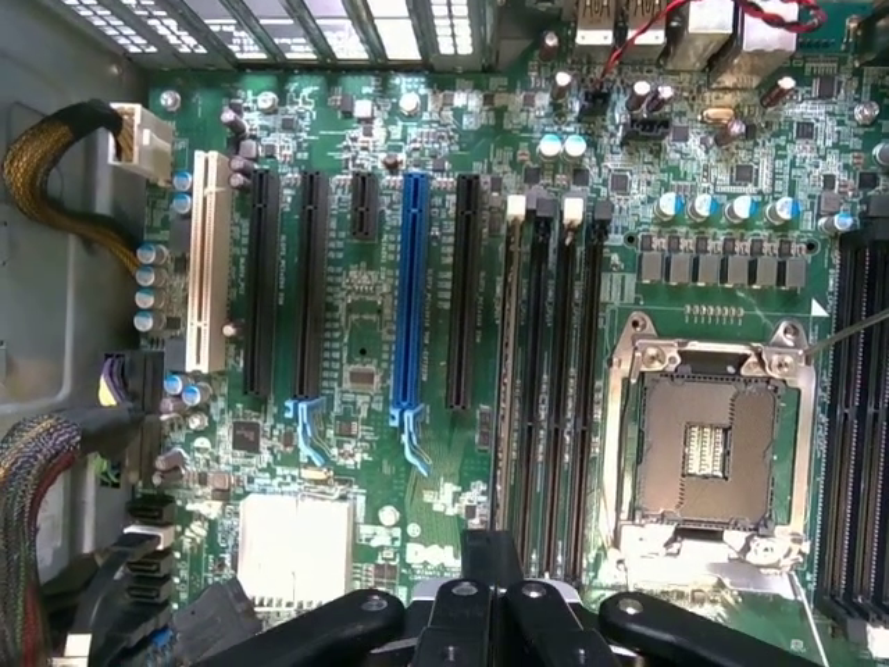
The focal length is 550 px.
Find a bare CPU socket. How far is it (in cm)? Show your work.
Position in the image: (707, 445)
Endpoints: (701, 526), (711, 378)
Apparent span = sqrt((711 - 701)**2 + (526 - 378)**2) = 148 px
True span ~ 5.7 cm
Distance = focal length * true span / apparent span = 550 * 5.7 / 148 = 21.2 cm
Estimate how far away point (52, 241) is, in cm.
19.1
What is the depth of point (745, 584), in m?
0.20
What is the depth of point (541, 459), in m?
0.21
